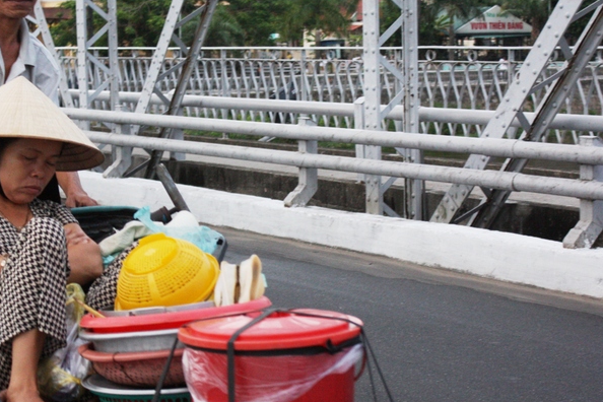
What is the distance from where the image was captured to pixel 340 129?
9398mm

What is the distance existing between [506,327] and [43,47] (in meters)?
3.39

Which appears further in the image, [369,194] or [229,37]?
[229,37]

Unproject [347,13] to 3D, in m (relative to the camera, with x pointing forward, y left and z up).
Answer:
(70.76, -3.07, 12.45)

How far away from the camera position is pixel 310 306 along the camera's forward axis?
22.2ft

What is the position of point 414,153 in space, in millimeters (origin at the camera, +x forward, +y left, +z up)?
(10061, -1067, 445)

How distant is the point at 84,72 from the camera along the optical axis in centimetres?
1297

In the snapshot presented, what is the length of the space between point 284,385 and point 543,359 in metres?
3.64

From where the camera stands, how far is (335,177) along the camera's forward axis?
11.3 meters

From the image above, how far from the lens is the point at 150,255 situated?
277 centimetres

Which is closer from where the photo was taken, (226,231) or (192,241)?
(192,241)

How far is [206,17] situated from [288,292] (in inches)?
186

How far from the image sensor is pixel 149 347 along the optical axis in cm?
252

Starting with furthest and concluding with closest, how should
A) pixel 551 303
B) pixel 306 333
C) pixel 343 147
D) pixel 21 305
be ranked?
pixel 343 147, pixel 551 303, pixel 21 305, pixel 306 333

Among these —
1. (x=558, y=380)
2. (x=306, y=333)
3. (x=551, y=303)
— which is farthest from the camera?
(x=551, y=303)

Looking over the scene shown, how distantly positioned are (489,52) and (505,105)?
4813 centimetres

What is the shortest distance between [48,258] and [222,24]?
166 ft

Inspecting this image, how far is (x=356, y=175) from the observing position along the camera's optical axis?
36.6 feet

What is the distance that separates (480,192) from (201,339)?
8.11 meters

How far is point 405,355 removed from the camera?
5699 millimetres

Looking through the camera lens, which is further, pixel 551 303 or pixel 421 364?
pixel 551 303

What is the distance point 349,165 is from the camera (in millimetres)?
8994

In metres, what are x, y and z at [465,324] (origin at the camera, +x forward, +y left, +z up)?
(6.34, -0.97, -0.73)
